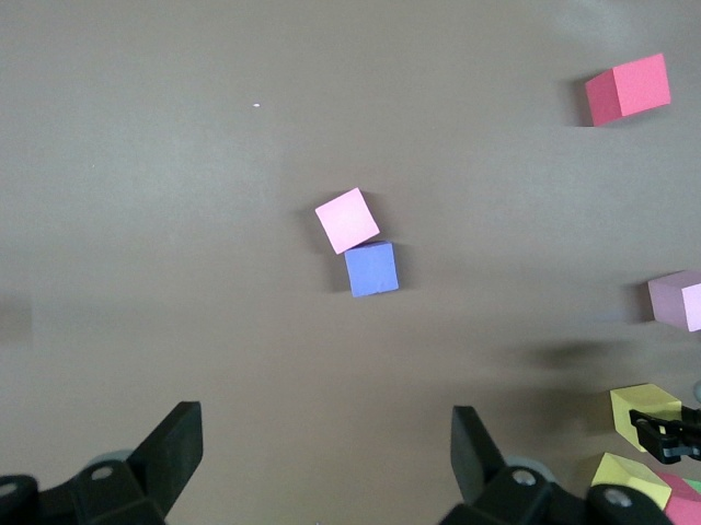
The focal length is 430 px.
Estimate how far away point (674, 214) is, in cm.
58.4
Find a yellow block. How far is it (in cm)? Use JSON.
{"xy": [617, 470], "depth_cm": 59.6}
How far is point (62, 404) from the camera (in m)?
0.610
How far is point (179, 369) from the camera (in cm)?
60.5
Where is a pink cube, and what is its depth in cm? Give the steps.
Position in the image: (631, 88)
Opposite edges: (621, 66), (635, 113)
Apparent size = sqrt((635 - 621)^2 + (113 - 66)^2) = 49 px
Real size ≈ 5.8 cm
Depth = focal length * real size / apparent size = 430 * 5.8 / 49 = 50.9 cm
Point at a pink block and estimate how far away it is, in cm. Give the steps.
Position in the image: (346, 219)
Opposite edges: (335, 197), (358, 242)
Apparent size = sqrt((358 - 335)^2 + (242 - 197)^2) = 51 px
Real size ≈ 6.1 cm
Depth = focal length * real size / apparent size = 430 * 6.1 / 51 = 51.4 cm
